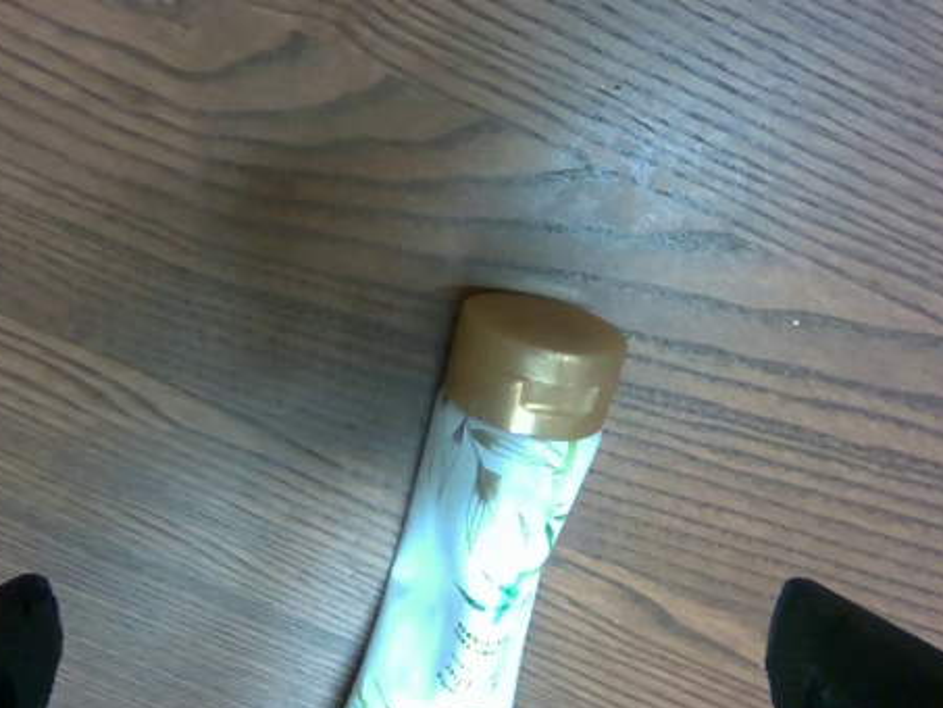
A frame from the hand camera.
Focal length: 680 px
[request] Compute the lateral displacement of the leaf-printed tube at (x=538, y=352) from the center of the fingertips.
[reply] Right: 1.4 in.
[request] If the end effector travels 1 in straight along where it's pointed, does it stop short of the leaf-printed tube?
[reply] Yes.
